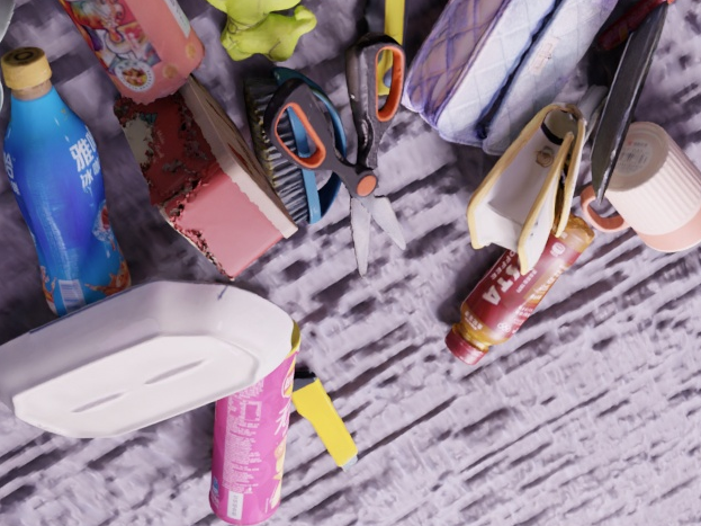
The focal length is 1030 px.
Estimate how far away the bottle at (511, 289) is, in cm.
98.2
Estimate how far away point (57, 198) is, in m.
0.720
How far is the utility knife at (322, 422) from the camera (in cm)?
101.8
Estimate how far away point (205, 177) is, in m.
0.681
